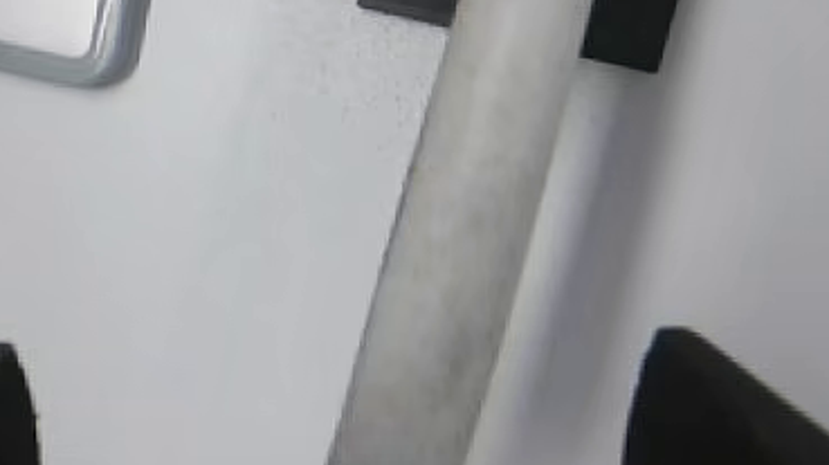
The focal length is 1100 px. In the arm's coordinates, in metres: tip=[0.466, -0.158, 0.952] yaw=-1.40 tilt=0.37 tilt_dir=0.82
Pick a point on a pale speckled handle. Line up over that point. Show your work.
Pale speckled handle: at (454, 261)
Spot straight below the gripper: (376, 363)
Error right in the picture ≈ 0.009 m
Error up in the picture ≈ 0.014 m
Picture right, in the arm's axes = (cos(yaw), sin(yaw)) = (cos(-1.40), sin(-1.40)) = (0.170, -0.985)
Picture up, in the arm's axes = (-sin(yaw), cos(yaw)) = (0.985, 0.170)
Move = error right * picture right + error up * picture up = 0.009 * (0.170, -0.985) + 0.014 * (0.985, 0.170) = (0.015, -0.006) m
Target = tip + move = (0.466, -0.158) + (0.015, -0.006) = (0.481, -0.164) m
Length of the move = sqrt(0.015^2 + (-0.006)^2) = 0.016 m
Lined up to begin with (within 0.02 m)? 0.016 < 0.02, so yes
